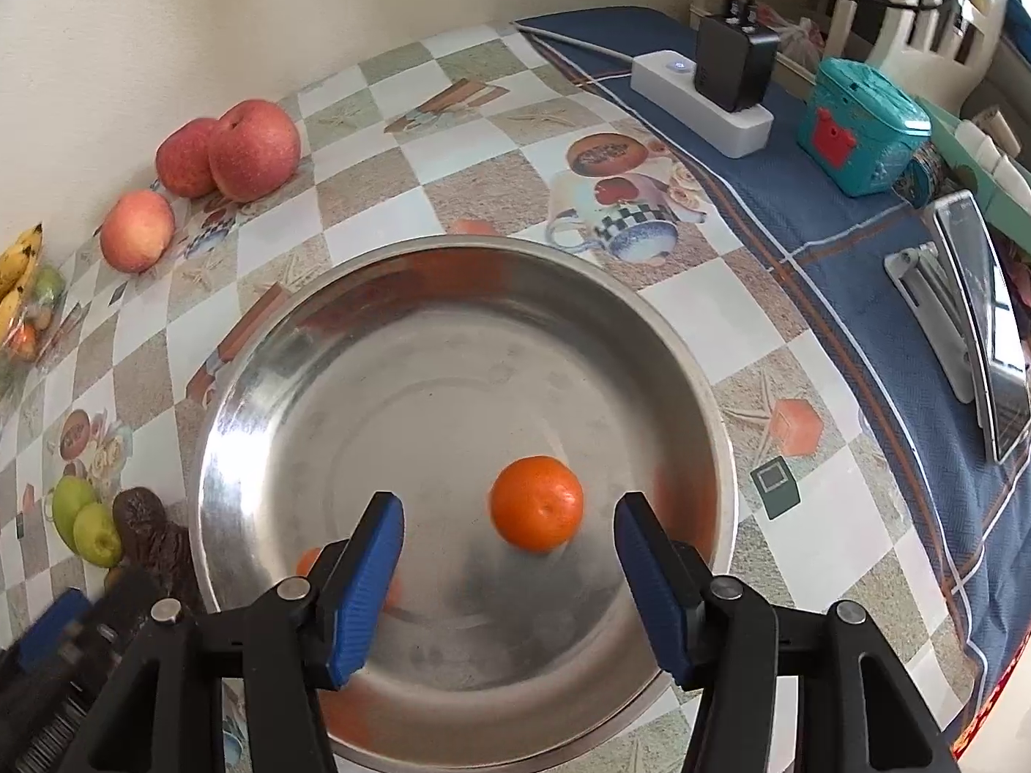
> For a two-finger grasp, how wide is the small orange seen at (537, 499)?
A: 36 millimetres
B: 68 millimetres
C: 250 millimetres
D: 131 millimetres
A
> Tell me the distance between the camera and the teal box.
A: 207 millimetres
B: 128 millimetres
C: 79 millimetres
D: 49 millimetres
A
